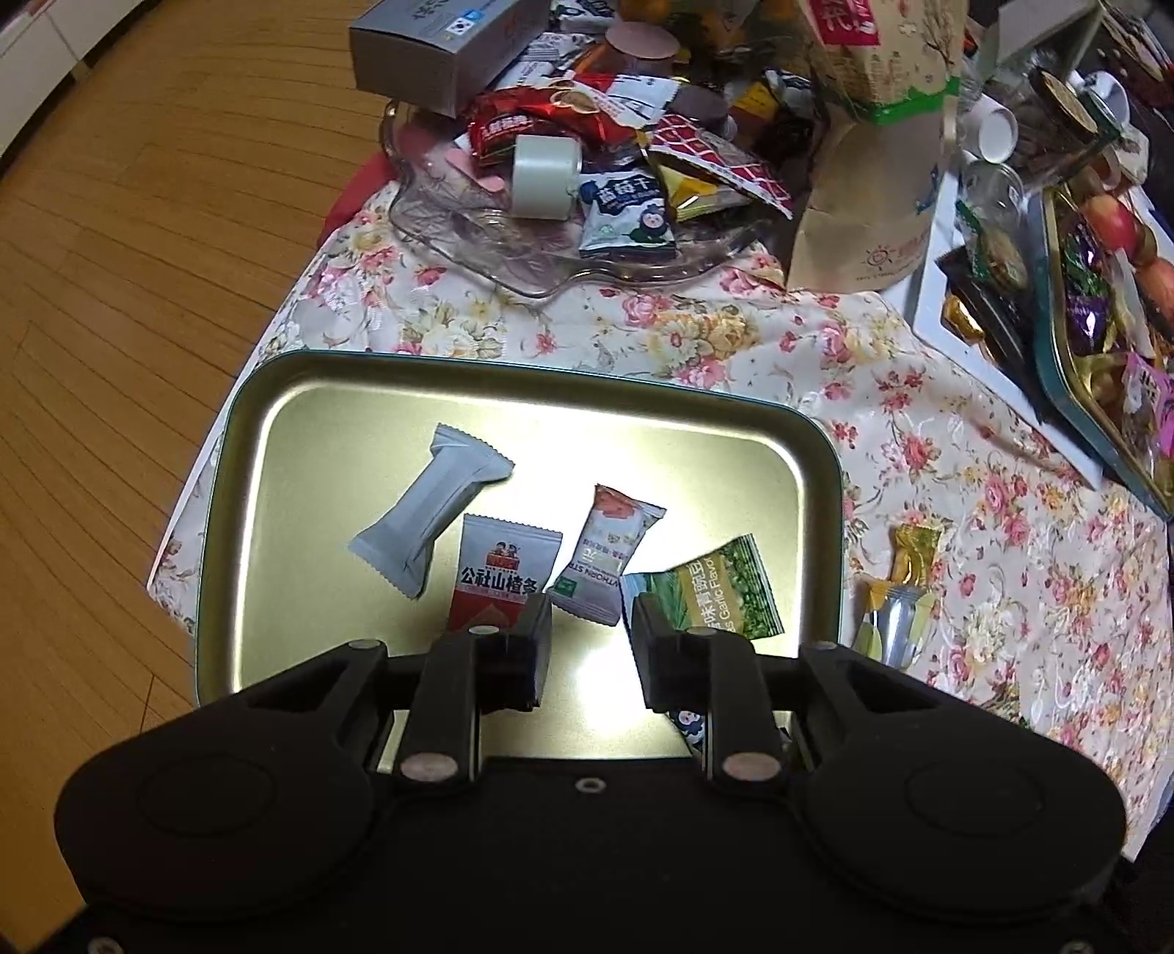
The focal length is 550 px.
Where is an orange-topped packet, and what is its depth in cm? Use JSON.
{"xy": [610, 551], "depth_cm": 24.3}
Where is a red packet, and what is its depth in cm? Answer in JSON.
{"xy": [500, 584], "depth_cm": 23.8}
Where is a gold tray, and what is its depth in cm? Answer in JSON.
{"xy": [243, 411], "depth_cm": 22.5}
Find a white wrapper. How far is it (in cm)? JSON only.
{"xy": [434, 506], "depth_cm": 22.8}
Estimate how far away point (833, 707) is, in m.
0.068
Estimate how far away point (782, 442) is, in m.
0.271
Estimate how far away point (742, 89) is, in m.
0.304
